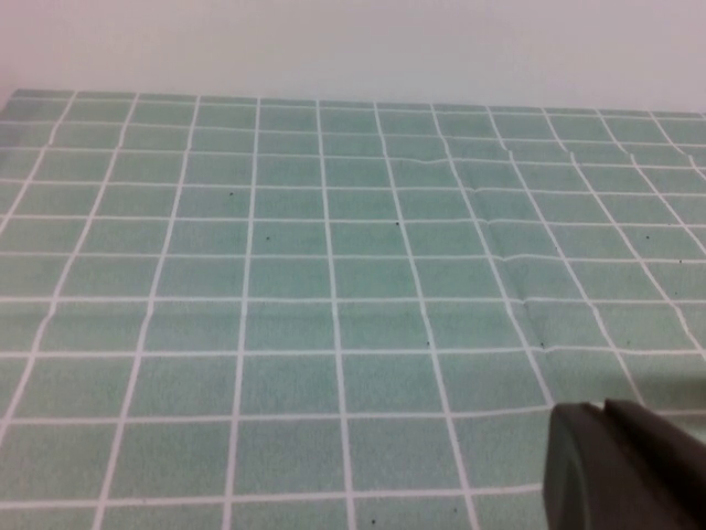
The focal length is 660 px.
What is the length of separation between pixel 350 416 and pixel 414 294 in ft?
0.315

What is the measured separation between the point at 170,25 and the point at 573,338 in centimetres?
37.8

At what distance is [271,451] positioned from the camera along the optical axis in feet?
0.943

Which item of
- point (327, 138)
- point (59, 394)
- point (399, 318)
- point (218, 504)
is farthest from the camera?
point (327, 138)

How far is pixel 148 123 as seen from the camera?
515 millimetres

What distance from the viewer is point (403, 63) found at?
54.7 cm

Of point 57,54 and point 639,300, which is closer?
point 639,300

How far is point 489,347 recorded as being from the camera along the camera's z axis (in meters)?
0.345

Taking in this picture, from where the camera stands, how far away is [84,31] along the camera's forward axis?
516 mm

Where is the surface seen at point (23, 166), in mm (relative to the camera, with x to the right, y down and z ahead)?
(-220, -73, 453)

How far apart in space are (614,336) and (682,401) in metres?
0.048

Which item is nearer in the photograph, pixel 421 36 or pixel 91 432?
pixel 91 432

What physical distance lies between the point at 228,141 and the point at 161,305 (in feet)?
0.610

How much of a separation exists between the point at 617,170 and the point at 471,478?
31.5cm

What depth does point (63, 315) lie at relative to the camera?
34.4 centimetres

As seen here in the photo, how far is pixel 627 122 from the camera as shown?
573 millimetres

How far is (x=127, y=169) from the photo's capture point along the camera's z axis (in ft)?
1.507

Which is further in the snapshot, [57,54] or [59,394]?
[57,54]

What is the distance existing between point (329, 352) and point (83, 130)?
0.287 metres

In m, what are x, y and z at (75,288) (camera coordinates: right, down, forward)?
(-0.147, 0.008, 0.360)

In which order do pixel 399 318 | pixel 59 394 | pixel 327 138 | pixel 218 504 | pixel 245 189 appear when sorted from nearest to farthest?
1. pixel 218 504
2. pixel 59 394
3. pixel 399 318
4. pixel 245 189
5. pixel 327 138

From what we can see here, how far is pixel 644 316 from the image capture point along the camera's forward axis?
0.372 meters

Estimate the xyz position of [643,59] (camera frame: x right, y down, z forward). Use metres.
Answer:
(0.244, -0.178, 0.557)
